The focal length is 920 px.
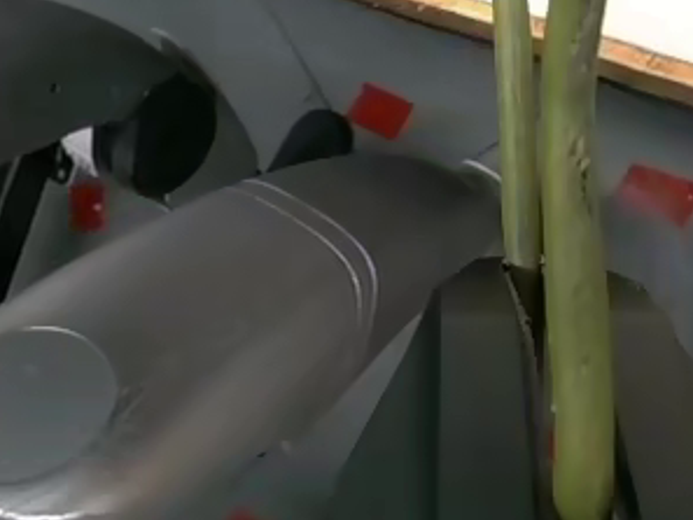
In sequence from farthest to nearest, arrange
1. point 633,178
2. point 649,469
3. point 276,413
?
point 633,178, point 276,413, point 649,469

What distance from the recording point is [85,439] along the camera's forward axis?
0.276m

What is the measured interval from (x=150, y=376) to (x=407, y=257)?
0.458 feet

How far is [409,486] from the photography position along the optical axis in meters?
0.065

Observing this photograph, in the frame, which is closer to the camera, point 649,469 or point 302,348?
point 649,469

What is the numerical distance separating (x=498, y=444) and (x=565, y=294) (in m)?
0.012

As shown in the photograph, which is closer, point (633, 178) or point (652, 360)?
point (652, 360)

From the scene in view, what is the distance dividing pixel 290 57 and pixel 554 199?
0.860 m

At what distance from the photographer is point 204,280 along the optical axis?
32.6 cm

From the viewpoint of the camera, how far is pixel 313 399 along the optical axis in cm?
34.8

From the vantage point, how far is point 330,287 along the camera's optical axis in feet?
1.150

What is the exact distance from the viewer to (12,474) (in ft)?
0.885

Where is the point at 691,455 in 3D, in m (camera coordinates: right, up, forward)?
(0.024, -0.014, 0.064)

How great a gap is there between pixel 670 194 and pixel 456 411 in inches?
28.74

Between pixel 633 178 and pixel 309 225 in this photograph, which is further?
pixel 633 178

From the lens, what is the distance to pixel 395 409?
72 millimetres

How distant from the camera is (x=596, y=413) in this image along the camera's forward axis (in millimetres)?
66

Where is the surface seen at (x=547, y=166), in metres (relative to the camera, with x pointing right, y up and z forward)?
(0.015, 0.007, 0.069)

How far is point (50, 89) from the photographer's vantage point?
0.520 m

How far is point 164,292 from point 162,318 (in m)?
0.012

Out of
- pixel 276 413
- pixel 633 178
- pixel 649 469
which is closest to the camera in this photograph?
pixel 649 469

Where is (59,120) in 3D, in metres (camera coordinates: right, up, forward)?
(-0.162, 0.080, 0.534)

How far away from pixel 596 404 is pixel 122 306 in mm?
258
